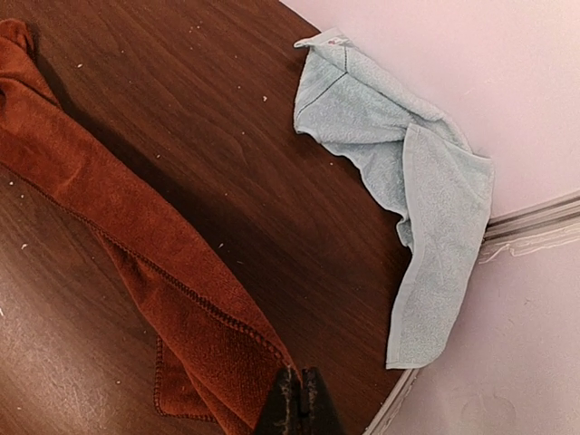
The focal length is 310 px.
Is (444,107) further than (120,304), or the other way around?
(444,107)

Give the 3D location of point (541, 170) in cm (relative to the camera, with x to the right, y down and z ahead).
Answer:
(33.2, -6.0, 31.7)

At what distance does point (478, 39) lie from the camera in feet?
0.876

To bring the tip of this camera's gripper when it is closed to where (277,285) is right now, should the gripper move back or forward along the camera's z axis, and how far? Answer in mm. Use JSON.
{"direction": "forward", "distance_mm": 194}

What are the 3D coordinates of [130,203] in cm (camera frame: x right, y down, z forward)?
(-13.4, -1.0, 22.6)

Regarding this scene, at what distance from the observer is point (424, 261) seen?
0.324m

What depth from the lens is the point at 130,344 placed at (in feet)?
0.742

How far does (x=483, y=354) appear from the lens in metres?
0.301

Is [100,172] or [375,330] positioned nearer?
[100,172]

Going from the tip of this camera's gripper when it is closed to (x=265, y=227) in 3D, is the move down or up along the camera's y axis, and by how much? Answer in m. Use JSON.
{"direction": "up", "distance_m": 0.043}

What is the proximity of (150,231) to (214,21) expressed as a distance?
11.45 inches

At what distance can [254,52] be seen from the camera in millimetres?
343

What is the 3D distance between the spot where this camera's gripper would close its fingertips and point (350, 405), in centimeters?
24.3

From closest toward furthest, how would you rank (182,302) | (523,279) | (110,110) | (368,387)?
(182,302)
(110,110)
(368,387)
(523,279)

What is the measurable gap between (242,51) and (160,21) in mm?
117

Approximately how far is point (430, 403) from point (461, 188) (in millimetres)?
284

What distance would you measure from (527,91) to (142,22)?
1.560 feet

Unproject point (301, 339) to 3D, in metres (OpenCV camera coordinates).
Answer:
(0.007, 0.119, 0.280)

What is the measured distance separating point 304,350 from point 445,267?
196mm

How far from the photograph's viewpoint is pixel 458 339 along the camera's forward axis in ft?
1.161

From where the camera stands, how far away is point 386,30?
0.333 meters

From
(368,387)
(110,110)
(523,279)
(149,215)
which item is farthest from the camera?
(523,279)

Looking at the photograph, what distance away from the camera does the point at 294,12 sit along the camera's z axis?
1.272 feet

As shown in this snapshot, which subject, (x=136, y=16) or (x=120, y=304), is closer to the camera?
(x=120, y=304)

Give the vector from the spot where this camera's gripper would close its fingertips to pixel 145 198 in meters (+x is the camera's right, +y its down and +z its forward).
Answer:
(-0.122, -0.068, 0.137)

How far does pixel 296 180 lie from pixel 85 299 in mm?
238

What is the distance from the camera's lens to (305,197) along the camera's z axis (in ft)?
1.045
